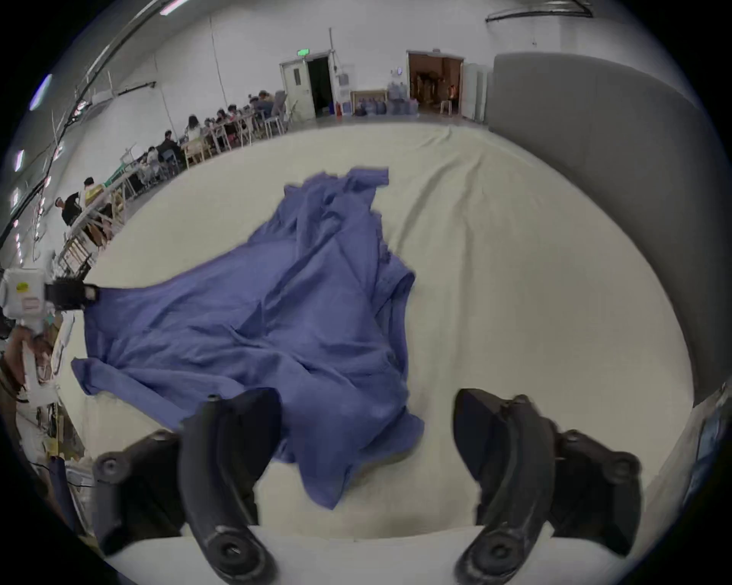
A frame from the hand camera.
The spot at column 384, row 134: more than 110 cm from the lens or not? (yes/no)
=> No.
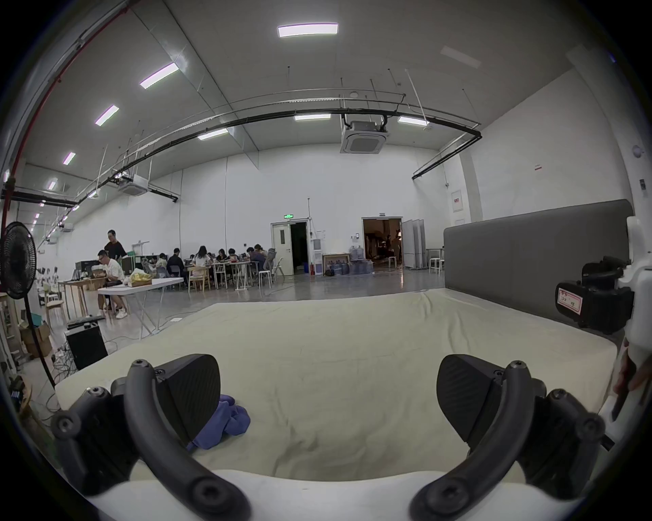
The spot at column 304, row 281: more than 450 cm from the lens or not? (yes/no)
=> Yes.
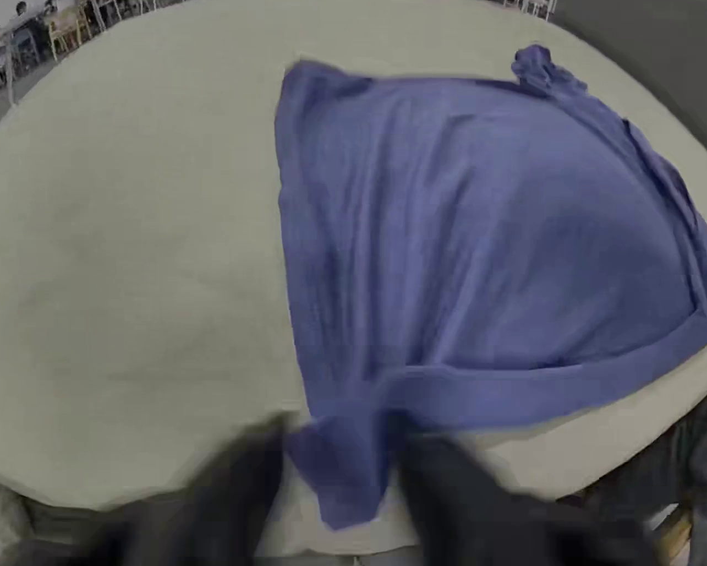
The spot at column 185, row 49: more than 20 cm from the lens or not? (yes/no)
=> Yes.
